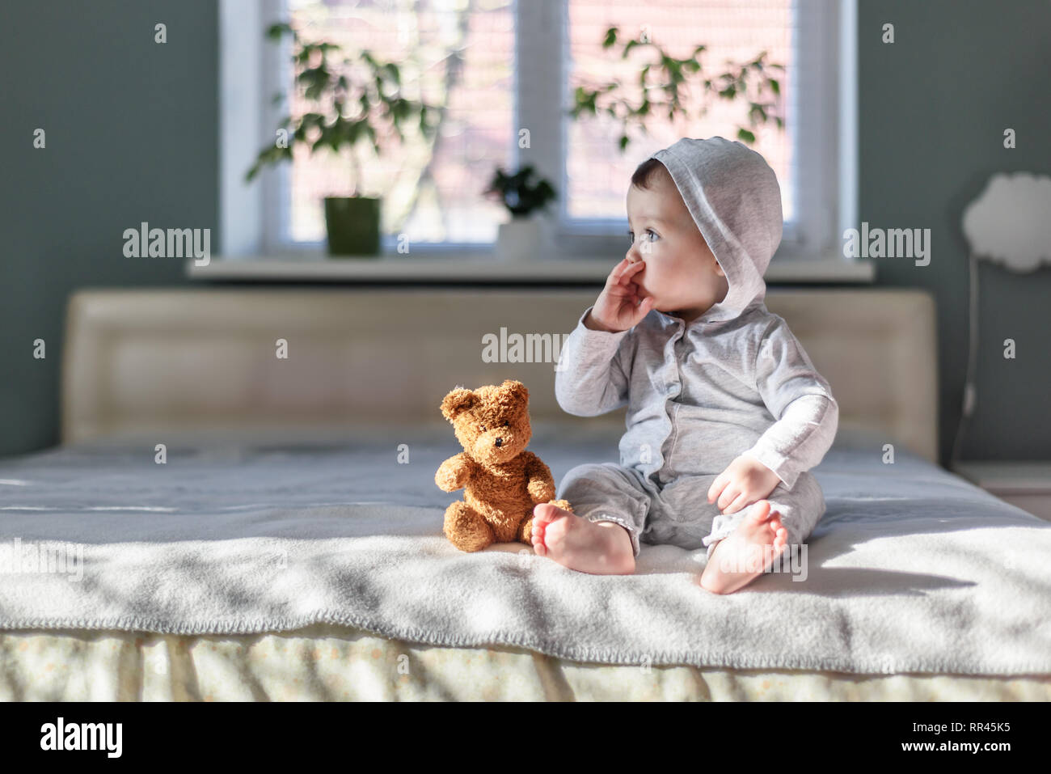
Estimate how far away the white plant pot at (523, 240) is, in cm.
222.3
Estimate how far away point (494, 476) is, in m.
1.087
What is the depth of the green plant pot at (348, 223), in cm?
222.7
